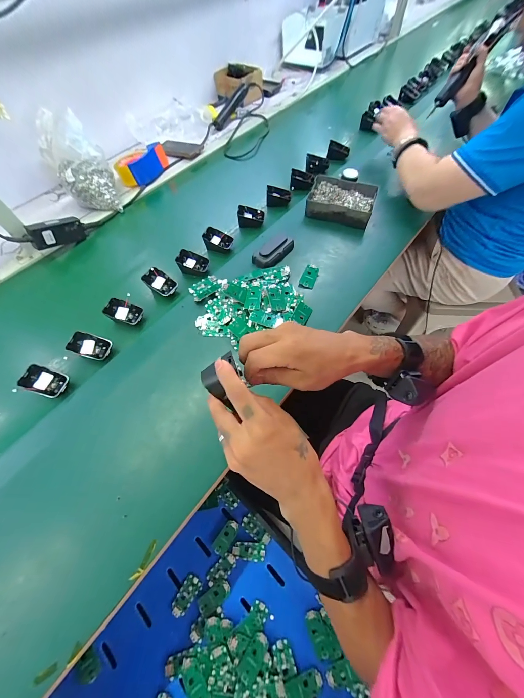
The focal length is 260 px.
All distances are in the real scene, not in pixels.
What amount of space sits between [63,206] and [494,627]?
1.123m

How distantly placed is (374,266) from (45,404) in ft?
2.360

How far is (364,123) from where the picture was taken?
92.3cm

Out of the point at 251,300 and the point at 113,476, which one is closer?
the point at 113,476

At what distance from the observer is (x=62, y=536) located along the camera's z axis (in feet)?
1.258

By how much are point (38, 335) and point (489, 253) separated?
1235 mm

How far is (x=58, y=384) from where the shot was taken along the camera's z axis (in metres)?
0.474

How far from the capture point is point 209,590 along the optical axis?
509mm

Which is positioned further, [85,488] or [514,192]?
[514,192]

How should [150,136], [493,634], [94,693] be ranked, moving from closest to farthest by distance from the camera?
[493,634] → [94,693] → [150,136]

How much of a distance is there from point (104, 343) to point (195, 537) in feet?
1.428

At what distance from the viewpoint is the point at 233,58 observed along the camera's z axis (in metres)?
1.319

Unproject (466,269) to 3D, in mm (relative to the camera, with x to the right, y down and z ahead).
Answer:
(569, -221, 736)

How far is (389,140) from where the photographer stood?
2.474ft

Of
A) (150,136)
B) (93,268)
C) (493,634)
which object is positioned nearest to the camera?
(493,634)

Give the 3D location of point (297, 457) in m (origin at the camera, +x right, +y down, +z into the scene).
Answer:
(0.033, 0.101, 0.245)

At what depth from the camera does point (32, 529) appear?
0.384 meters

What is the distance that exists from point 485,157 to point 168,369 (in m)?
0.758

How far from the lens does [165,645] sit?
1.570 ft

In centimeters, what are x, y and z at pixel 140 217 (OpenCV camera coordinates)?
(-37.9, -40.9, 82.4)

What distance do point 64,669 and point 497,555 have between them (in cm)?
46.9

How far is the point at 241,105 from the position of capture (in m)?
1.023
